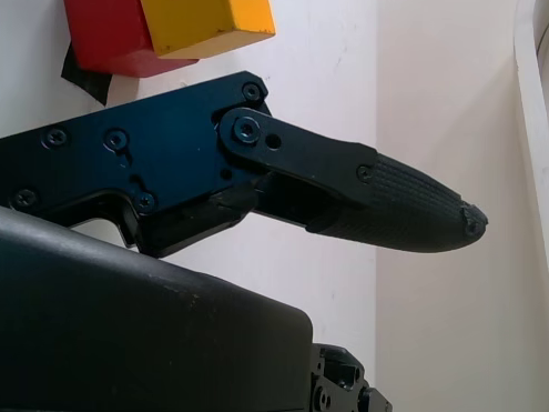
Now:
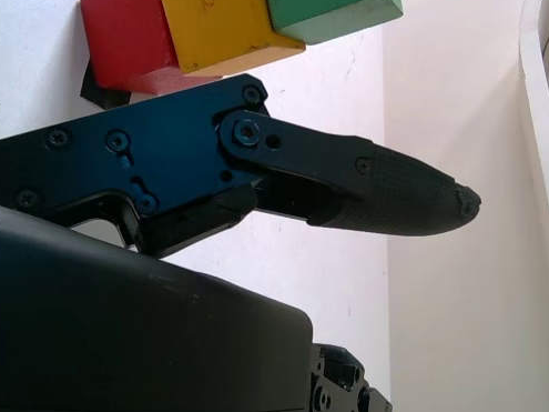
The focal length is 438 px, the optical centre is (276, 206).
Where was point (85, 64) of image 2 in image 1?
[66, 47]
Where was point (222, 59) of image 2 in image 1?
[192, 42]
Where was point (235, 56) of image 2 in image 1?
[204, 39]
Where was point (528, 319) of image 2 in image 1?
[513, 307]
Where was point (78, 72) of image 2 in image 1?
[59, 54]
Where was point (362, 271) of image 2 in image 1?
[349, 257]
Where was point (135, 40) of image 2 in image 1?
[113, 24]
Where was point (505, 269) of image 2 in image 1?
[492, 258]
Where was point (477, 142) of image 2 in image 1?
[469, 133]
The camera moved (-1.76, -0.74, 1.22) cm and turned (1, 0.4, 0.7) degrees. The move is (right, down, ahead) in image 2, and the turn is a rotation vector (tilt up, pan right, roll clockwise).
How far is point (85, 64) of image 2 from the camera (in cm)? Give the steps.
In image 1: (66, 47)
Lens distortion: small
Without the rotation = (66, 47) rotated by (-1, -0.4, -0.7) degrees = (62, 58)
Disparity in x = 62 - 85 = -23 px
Pixels from centre = 62 - 276 = -214 px
Depth = (focal length * move right - pixels from centre * move ahead) / disparity = (438 * (-1.76) - (-214) * 1.22) / (-23) = (-770.88 - (-261.08)) / (-23) = -509.8 / (-23) = 22.2 cm
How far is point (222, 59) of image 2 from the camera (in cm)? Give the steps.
In image 1: (192, 42)
Lens distortion: small
Without the rotation = (192, 42) rotated by (-1, -0.4, -0.7) degrees = (187, 51)
Disparity in x = 187 - 222 = -35 px
Pixels from centre = 187 - 276 = -89 px
Depth = (focal length * move right - pixels from centre * move ahead) / disparity = (438 * (-1.76) - (-89) * 1.22) / (-35) = (-770.88 - (-108.58)) / (-35) = -662.3 / (-35) = 18.9 cm
